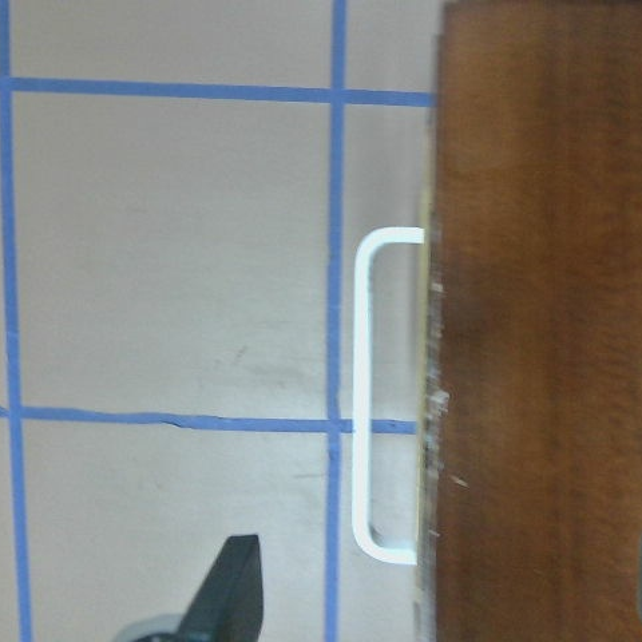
The lateral correction needed for the white bent handle is to the left.
The distance from the camera to the white bent handle is 17.8 inches.
